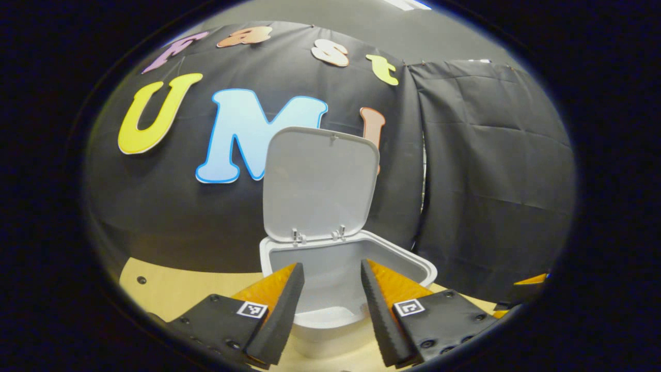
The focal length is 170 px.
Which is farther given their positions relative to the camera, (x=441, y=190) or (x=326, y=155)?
(x=441, y=190)

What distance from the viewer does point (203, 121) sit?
0.342m

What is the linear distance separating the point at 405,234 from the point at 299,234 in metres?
0.811

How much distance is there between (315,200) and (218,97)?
1.547 feet

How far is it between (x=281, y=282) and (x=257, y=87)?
1.963 ft

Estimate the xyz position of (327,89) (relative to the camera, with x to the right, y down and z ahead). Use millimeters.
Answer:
(-7, -452, 544)

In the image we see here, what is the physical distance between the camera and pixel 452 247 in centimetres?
63.2

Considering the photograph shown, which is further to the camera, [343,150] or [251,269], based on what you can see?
[251,269]

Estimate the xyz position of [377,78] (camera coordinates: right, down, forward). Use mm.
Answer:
(262, -689, 675)

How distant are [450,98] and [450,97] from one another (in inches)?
0.46

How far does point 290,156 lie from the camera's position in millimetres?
256

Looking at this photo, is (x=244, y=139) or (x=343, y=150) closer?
(x=343, y=150)

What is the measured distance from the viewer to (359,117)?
0.644m

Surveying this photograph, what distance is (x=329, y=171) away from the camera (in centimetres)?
29.2

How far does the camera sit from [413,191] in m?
0.879

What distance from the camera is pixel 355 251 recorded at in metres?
0.328

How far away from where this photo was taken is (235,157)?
1.334 ft
